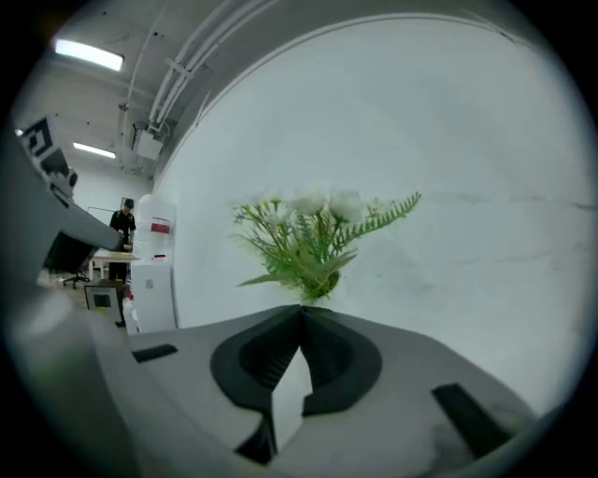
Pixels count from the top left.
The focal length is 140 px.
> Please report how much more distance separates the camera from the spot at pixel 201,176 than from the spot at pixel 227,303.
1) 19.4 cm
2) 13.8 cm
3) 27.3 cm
3
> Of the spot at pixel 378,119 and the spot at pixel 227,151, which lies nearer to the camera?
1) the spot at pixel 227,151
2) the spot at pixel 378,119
2
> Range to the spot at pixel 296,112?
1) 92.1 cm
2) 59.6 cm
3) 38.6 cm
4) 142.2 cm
3
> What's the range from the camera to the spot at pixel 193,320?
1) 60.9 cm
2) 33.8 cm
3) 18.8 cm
1
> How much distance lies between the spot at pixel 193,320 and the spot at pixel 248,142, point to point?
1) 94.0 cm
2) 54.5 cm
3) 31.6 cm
1
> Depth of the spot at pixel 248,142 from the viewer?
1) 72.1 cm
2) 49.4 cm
2
